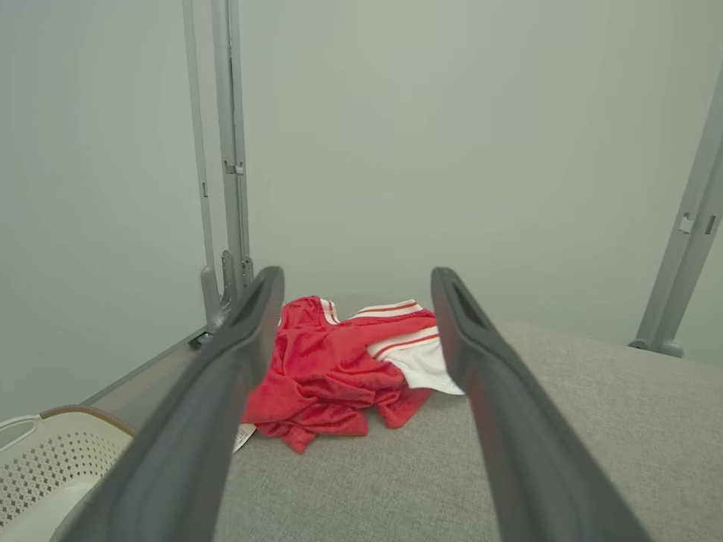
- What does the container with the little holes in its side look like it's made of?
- It looks like it's made of plastic.
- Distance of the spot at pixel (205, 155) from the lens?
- 34.7 inches
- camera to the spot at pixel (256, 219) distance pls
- 39.4 inches
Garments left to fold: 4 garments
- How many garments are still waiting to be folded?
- 4 garments
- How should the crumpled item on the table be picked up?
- Pinch a fold gently and lift slowly
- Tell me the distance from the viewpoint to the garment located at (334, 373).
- 12.8 inches
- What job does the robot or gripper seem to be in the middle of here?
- Probably picking up or sorting laundry
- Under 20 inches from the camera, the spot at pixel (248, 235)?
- no
